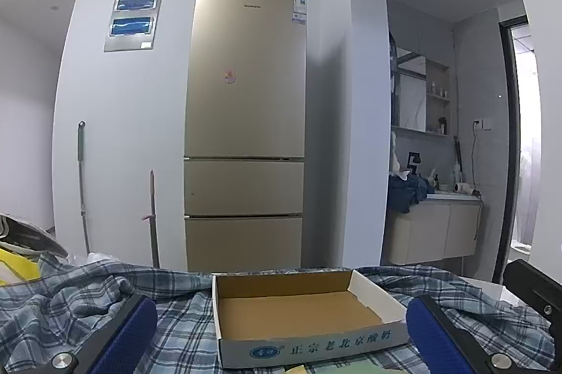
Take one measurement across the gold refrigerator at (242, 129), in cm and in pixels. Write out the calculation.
Real span ≈ 51.4 cm
Edges: (185, 129), (304, 131)
Span in the image = √((304 − 185)² + (131 − 129)²) = 119 px
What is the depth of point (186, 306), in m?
0.429
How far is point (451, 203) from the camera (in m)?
1.620
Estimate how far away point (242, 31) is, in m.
1.156
